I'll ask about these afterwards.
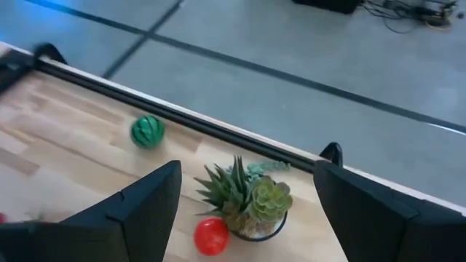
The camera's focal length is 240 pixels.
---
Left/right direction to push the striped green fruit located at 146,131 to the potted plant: right.
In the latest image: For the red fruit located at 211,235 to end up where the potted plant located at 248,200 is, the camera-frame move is 5.2 cm right, 5.6 cm up and 1.6 cm back.
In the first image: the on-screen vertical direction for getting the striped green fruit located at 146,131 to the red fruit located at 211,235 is down
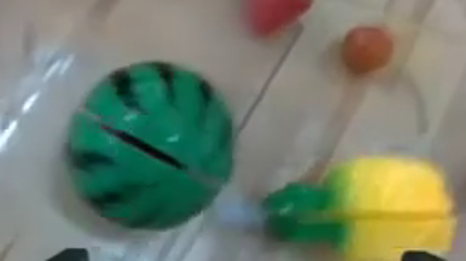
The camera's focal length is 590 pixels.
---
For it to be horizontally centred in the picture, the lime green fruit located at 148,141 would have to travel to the right.
